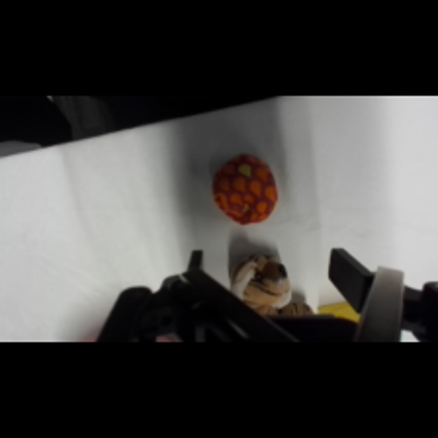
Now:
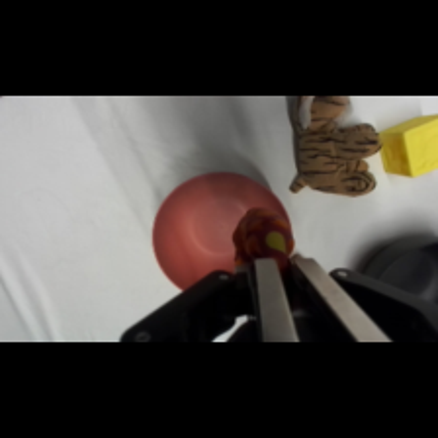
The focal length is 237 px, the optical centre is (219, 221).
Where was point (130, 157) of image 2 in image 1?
[39, 278]
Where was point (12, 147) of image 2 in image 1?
out of view
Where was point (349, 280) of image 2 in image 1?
on the gripper
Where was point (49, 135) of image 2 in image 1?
out of view
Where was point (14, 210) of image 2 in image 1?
out of view
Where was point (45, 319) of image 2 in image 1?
out of view
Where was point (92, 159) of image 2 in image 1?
out of view
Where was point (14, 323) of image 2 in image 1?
out of view
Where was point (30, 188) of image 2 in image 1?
out of view
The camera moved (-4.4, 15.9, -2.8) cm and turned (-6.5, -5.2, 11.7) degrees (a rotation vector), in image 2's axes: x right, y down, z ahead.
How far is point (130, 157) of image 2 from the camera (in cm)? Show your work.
Match in image 1: (39, 278)
Lens distortion: small
With the camera's turn undone = (39, 278) rotated by (6.5, 5.2, -11.7) degrees = (86, 278)
Parallax in y = 278 - 157 = 121 px
Pixels from centre = 278 - 221 = 57 px
Depth = (focal length * move down - pixels from centre * move ahead) / parallax = (237 * 15.9 - 57 * (-2.8)) / 121 = (3768.3 - (-159.6)) / 121 = 3927.9 / 121 = 32.5 cm
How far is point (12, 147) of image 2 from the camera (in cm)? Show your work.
Match in image 1: out of view, so can't triangulate
Depth by eye ~ 32.0 cm
